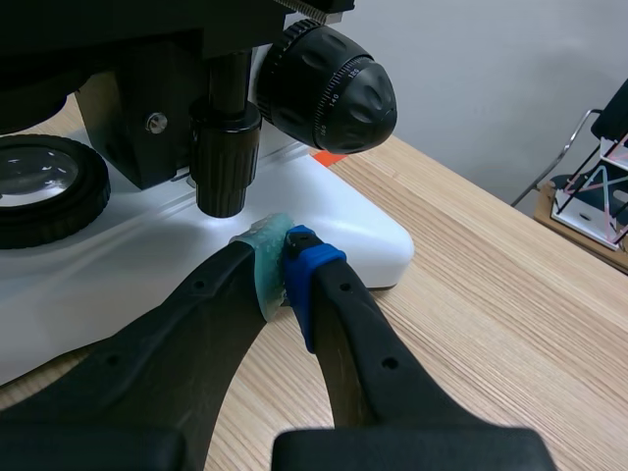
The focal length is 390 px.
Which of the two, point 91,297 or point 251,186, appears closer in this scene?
point 91,297

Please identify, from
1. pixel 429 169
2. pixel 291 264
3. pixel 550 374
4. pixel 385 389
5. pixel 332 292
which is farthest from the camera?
pixel 429 169

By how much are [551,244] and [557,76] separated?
0.828 metres

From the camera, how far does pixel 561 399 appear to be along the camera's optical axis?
0.247m

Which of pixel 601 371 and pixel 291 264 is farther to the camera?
pixel 601 371

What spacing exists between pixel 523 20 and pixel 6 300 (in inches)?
44.57

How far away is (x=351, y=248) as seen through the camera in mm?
233

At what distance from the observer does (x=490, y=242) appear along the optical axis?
341 mm

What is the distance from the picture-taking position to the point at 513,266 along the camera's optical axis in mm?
327

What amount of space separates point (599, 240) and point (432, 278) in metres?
0.765

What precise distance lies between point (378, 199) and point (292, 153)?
0.122m

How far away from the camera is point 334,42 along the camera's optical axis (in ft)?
0.572

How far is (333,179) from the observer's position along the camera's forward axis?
26.0 cm

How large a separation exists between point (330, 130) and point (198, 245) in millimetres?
86

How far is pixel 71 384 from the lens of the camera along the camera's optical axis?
60mm

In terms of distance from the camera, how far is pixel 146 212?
18.4cm

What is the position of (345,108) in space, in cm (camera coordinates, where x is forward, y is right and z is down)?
(17.2, 1.1, -5.6)

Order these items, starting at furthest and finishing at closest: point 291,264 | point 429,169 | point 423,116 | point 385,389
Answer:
point 423,116, point 429,169, point 291,264, point 385,389

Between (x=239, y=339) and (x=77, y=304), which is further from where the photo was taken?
(x=77, y=304)

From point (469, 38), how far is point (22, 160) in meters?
1.085

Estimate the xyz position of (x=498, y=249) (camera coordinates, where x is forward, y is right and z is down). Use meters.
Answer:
(0.337, 0.157, 0.014)

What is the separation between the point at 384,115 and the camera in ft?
0.591

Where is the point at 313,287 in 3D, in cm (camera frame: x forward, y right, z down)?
(9.8, -0.2, 1.4)
